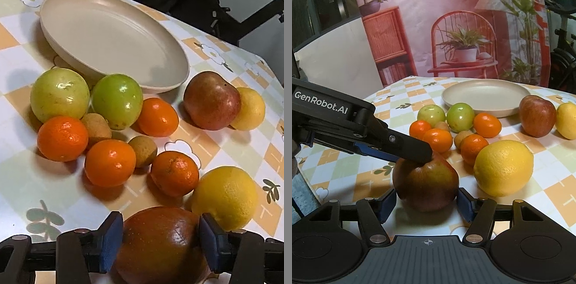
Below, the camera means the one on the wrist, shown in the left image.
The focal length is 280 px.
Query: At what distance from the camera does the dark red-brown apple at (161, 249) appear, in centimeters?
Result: Approximately 13.7 centimeters
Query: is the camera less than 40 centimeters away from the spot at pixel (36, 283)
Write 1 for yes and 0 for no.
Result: 1
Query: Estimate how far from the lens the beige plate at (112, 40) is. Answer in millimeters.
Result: Approximately 343 millimeters
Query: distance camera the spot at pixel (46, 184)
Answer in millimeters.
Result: Approximately 193 millimeters
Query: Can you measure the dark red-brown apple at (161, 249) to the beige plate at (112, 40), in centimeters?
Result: Approximately 27.9 centimeters
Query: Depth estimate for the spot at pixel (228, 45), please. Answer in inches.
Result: Approximately 23.0 inches
